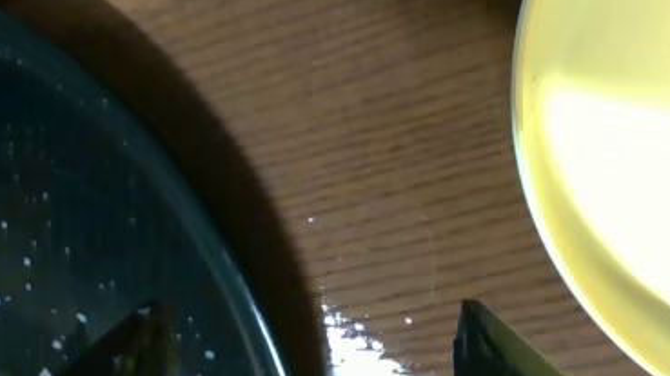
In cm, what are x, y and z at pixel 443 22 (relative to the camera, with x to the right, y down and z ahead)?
(3.1, -4.8, 16.8)

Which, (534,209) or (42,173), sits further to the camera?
(42,173)

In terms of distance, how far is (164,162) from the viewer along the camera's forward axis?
183 millimetres

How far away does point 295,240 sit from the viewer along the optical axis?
0.193m

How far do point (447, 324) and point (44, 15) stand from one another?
166 mm

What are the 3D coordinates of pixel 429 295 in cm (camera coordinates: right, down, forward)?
(2.9, 3.3, 19.0)

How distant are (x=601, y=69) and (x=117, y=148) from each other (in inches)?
5.76

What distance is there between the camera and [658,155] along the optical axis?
15.9 centimetres

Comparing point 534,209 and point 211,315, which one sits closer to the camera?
point 534,209

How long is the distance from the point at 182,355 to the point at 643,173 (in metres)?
0.155

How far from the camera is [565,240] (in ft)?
0.522

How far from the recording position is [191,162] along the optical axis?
19.2 cm

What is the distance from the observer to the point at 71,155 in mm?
195

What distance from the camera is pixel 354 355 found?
0.199 m

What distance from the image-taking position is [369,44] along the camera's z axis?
6.82 inches

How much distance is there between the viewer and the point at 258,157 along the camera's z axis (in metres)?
0.188

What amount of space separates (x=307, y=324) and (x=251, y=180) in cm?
5.1

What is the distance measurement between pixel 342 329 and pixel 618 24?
4.81 inches

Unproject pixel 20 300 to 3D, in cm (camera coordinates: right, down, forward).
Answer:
(-11.5, 4.1, 21.4)

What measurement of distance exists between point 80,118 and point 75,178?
21 millimetres
